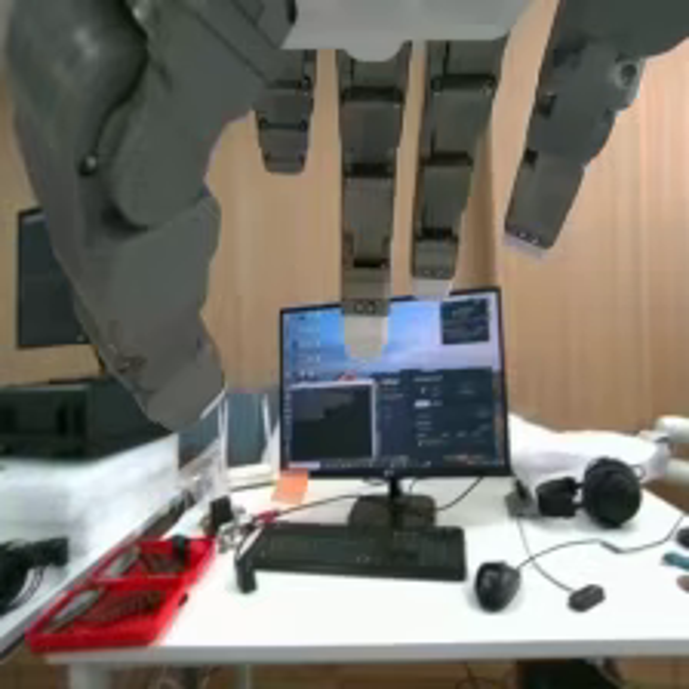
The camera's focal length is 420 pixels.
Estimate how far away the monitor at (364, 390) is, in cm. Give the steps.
True size ≈ 52.8 cm
Opposite edges: (281, 395), (502, 382)
Size in the image = √((502 - 281)² + (395 - 382)²) = 221 px
Depth = focal length × true size / size in the image = 420 × 52.8 / 221 = 100.3 cm
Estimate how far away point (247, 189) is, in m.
2.80
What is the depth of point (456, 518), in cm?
97.5
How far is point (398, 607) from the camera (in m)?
0.69
